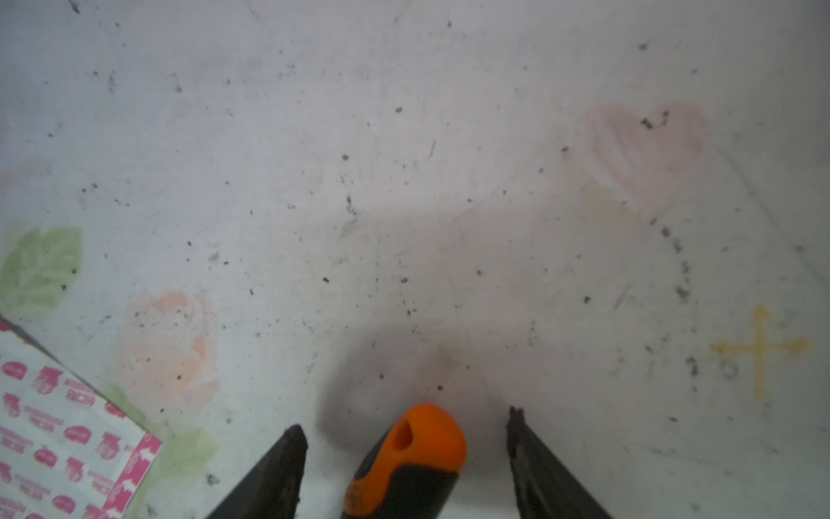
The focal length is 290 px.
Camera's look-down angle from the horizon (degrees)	85 degrees
